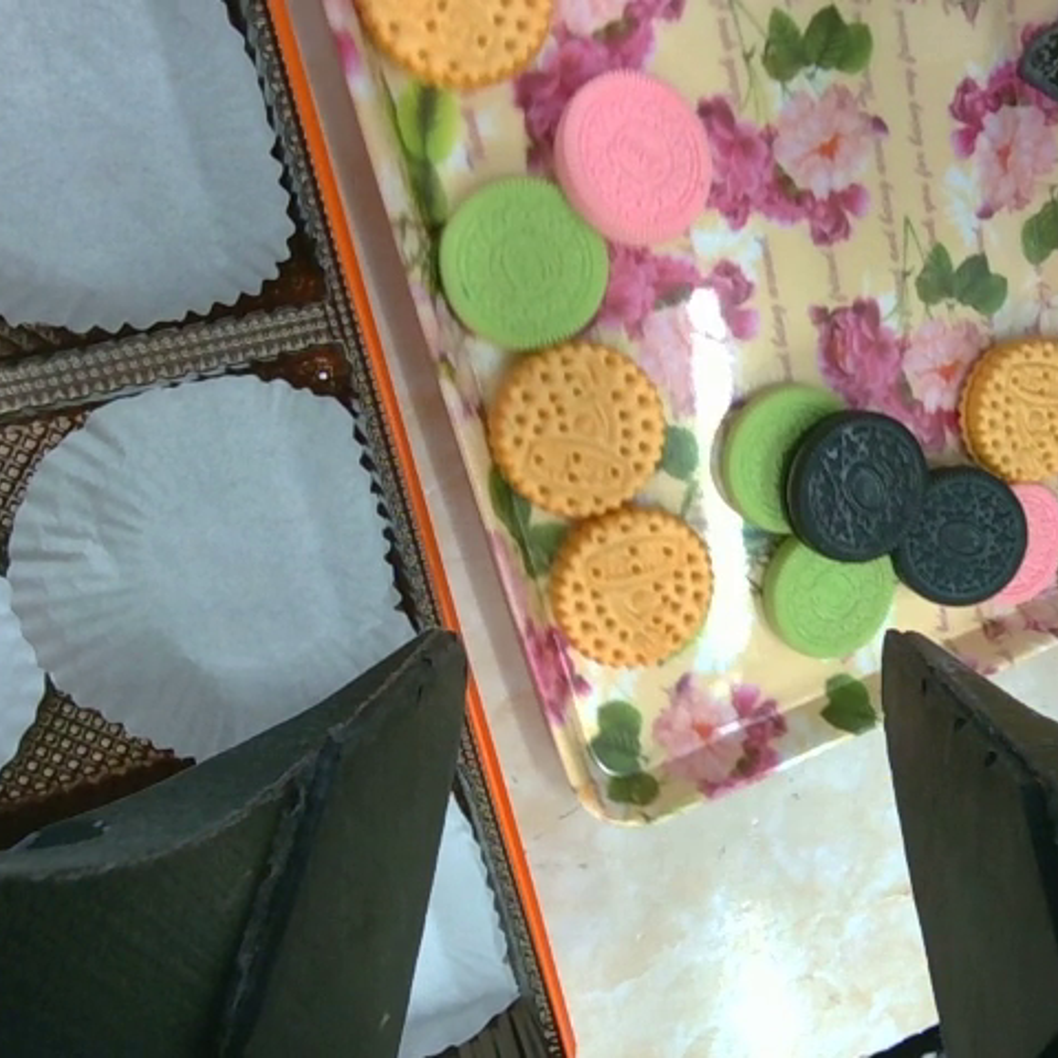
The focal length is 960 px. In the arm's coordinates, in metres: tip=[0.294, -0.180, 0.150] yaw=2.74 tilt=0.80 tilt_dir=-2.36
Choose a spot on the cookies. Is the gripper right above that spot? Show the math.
Cookies: at (576, 426)
Where the gripper would land: (503, 536)
Gap right in the picture ≈ 0.020 m
Gap up in the picture ≈ 0.030 m
Picture right, in the arm's axes = (cos(yaw), sin(yaw)) = (cos(2.74), sin(2.74)) = (-0.920, 0.391)
Picture up, in the arm's axes = (-sin(yaw), cos(yaw)) = (-0.391, -0.920)
Move = gap right · picture right + gap up · picture up = 0.020 · (-0.920, 0.391) + 0.030 · (-0.391, -0.920) = (-0.030, -0.020) m
Target = tip + move = (0.294, -0.180) + (-0.030, -0.020) = (0.264, -0.200) m
Length of the move = √((-0.030)² + (-0.020)²) = 0.036 m
Lined up (within 0.02 m)? 0.036 ≥ 0.02, so no
